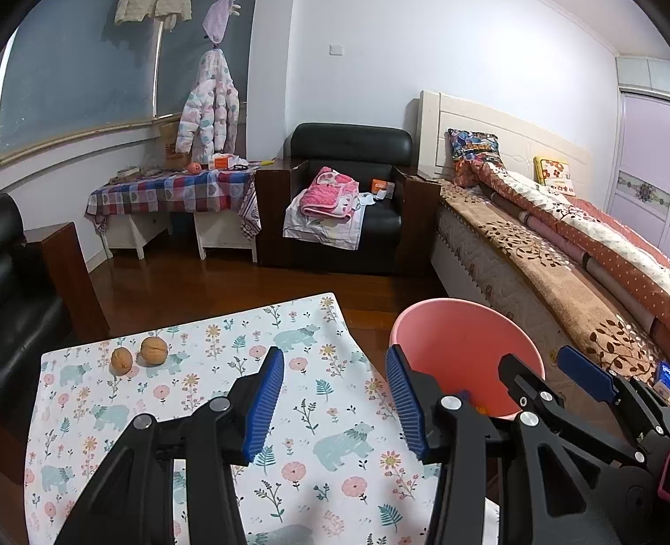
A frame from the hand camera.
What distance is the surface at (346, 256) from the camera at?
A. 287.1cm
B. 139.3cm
B.

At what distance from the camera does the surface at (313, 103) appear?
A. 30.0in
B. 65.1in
B.

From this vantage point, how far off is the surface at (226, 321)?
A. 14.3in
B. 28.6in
A.

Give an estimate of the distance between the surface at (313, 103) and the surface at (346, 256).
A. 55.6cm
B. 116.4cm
B.

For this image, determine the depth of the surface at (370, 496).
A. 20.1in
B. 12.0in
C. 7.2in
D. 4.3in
C.

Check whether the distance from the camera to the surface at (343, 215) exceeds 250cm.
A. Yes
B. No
B.

